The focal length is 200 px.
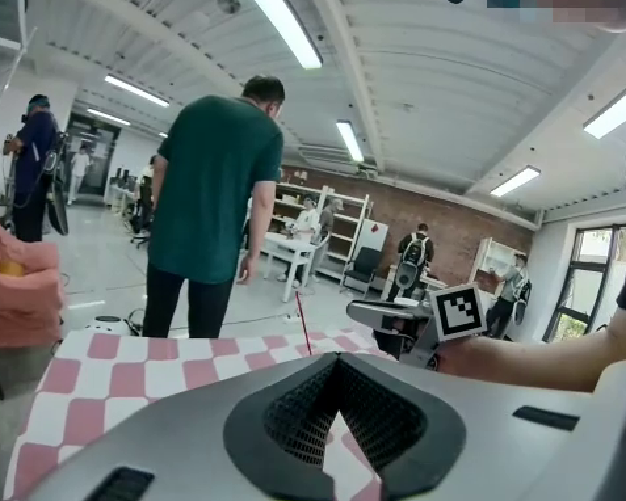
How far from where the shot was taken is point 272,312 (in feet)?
7.307

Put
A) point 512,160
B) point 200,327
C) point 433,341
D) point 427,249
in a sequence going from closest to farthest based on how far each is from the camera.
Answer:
point 433,341 < point 200,327 < point 512,160 < point 427,249

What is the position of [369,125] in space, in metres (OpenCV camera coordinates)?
(0.772, -1.813, 2.502)

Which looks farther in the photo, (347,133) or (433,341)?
(347,133)

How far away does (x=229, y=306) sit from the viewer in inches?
83.57

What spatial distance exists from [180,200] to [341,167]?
4293 millimetres

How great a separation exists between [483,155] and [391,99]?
1.630 meters

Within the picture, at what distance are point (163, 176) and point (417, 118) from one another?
2867 mm

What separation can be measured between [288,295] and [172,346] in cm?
218.6

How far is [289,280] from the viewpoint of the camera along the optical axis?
2.512 meters

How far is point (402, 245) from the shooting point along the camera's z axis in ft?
11.934

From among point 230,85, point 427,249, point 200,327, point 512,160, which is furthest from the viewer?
point 427,249

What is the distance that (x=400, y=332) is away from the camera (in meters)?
0.250

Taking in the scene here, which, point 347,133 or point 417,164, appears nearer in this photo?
point 347,133

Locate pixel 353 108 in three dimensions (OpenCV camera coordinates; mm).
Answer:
(545, -2084, 2493)

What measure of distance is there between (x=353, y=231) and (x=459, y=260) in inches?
94.71

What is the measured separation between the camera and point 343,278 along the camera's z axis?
3954 millimetres

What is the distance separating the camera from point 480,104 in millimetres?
1373

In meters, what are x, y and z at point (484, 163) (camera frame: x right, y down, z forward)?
(2.671, -1.419, 2.315)

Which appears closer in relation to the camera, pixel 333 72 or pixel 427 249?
pixel 333 72

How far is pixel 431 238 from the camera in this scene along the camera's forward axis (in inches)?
147.89

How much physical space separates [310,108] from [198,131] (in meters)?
2.941

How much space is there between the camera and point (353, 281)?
156.21 inches
